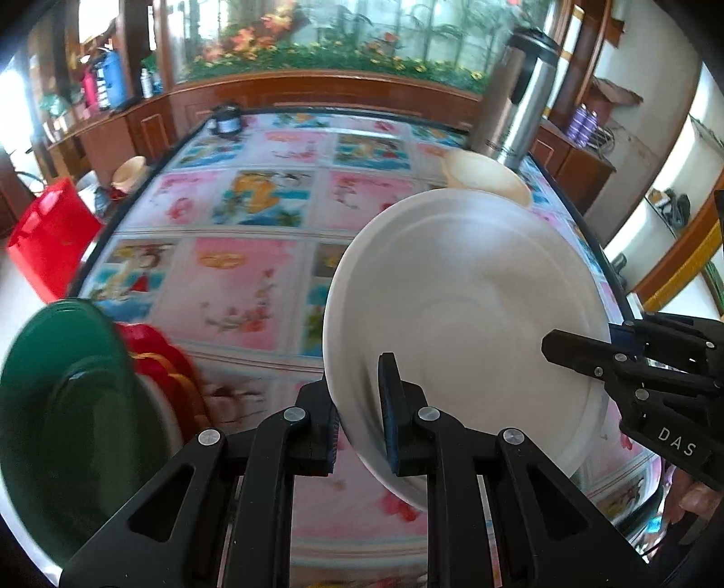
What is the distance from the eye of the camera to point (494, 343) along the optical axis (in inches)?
5.98

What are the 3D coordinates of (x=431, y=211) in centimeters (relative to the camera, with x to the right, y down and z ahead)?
(3.5, -4.2, 13.0)

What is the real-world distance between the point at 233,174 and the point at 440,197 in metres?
0.35

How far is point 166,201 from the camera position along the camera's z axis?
0.32 meters

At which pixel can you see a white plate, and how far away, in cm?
[466, 308], 15.6 cm

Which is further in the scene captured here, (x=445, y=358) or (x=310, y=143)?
(x=310, y=143)

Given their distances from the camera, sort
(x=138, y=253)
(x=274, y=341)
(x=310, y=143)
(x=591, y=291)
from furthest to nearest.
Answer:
1. (x=310, y=143)
2. (x=138, y=253)
3. (x=274, y=341)
4. (x=591, y=291)

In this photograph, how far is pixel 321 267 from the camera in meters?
0.27

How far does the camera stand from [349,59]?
871 millimetres

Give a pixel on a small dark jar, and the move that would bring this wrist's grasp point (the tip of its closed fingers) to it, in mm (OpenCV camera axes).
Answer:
[226,120], offset (-248, -364, 273)

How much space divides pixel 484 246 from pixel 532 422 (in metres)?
0.10

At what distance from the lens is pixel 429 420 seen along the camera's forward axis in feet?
0.25

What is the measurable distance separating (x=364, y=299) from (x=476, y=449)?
73 mm

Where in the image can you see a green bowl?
(68, 398)

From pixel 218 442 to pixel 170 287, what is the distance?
0.793 feet

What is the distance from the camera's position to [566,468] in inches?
3.35

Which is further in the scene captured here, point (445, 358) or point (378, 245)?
point (445, 358)

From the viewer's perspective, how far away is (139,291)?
0.23 m

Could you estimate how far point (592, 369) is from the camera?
0.10 m

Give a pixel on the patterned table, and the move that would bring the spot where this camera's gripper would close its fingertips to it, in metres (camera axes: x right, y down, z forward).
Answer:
[244, 289], offset (-0.108, -0.041, 0.120)

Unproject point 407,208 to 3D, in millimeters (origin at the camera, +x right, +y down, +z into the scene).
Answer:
(23, -41, 125)

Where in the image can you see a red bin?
(45,235)
